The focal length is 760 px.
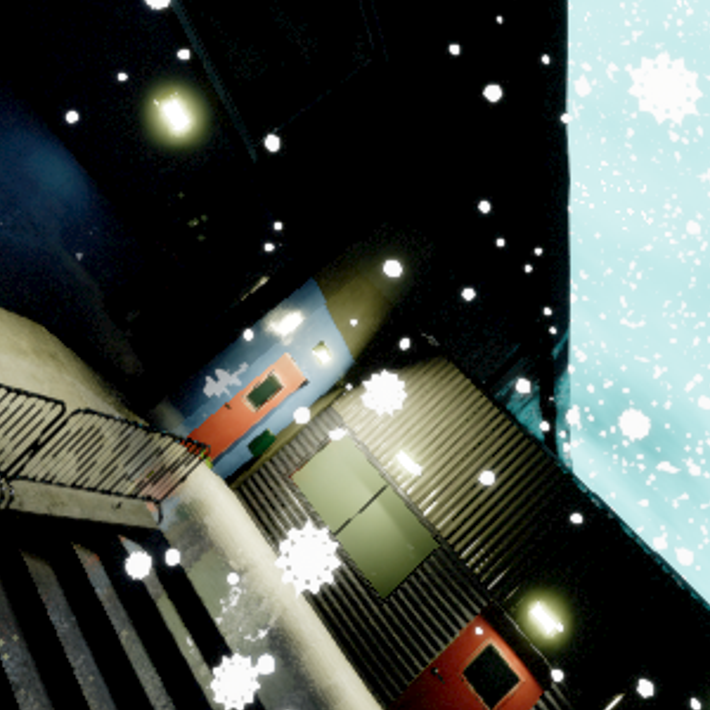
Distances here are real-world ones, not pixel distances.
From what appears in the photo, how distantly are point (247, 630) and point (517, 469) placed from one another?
7.18 metres

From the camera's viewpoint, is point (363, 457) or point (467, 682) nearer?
point (467, 682)

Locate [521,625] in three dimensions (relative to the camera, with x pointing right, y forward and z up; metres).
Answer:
(2.83, 14.00, -4.38)

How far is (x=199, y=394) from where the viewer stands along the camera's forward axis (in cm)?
1308

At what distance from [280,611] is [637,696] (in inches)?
227

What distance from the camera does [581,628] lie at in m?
13.8

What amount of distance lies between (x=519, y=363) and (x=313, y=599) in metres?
10.0

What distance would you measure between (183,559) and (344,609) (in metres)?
6.54

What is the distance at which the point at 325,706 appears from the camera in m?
10.3

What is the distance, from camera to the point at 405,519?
1527 centimetres

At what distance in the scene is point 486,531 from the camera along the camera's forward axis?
48.3ft

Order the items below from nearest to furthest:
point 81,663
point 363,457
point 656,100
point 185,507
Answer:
point 656,100 < point 81,663 < point 185,507 < point 363,457

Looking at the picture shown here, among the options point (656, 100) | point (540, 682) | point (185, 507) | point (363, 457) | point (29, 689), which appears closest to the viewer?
point (656, 100)

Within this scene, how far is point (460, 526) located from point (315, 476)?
3036mm

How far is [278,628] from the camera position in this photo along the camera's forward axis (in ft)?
35.9

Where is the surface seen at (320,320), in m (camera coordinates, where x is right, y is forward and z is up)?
(-0.63, 14.35, 0.72)

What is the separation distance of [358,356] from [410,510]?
10.4 feet

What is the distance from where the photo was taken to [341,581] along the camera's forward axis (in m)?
15.0

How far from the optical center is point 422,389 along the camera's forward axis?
52.8 ft

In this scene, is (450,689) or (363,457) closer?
(450,689)

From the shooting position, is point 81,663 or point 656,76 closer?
point 656,76

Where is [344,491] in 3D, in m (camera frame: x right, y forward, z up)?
(-0.20, 15.77, -2.52)

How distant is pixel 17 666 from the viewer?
671cm
